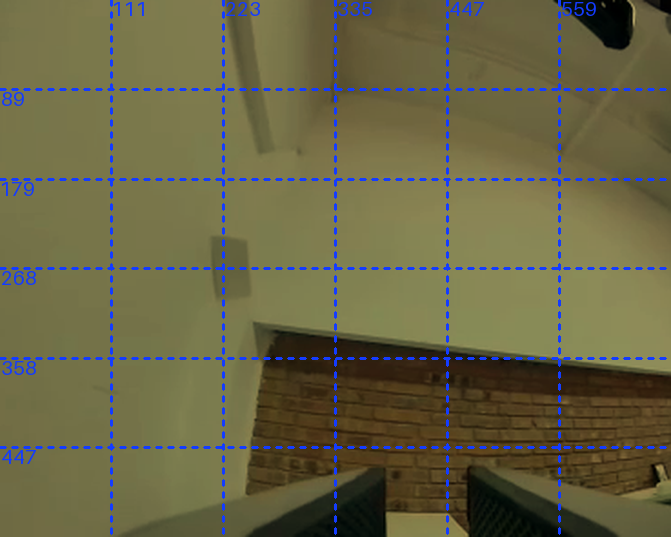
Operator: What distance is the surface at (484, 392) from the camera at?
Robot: 951 mm
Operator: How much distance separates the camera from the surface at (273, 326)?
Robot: 1094 mm
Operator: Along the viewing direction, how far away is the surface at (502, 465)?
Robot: 767 mm
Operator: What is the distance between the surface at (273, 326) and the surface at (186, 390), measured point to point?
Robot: 391 mm
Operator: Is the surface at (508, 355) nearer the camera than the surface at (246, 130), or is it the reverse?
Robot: the surface at (508, 355)
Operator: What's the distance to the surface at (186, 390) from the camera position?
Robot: 896 mm
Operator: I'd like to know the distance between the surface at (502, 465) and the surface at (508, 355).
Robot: 473 mm
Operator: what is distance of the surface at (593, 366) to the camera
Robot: 826 mm
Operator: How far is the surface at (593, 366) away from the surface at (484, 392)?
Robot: 574 mm
